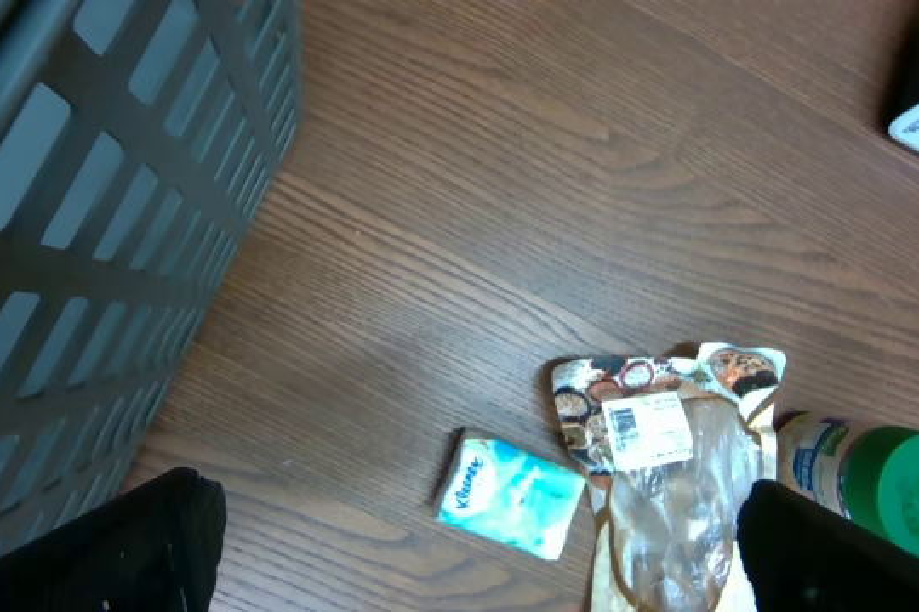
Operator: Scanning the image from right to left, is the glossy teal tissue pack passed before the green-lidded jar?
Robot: no
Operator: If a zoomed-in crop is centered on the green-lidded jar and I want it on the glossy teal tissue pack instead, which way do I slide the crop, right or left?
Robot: left
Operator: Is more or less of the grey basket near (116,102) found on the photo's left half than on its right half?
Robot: more
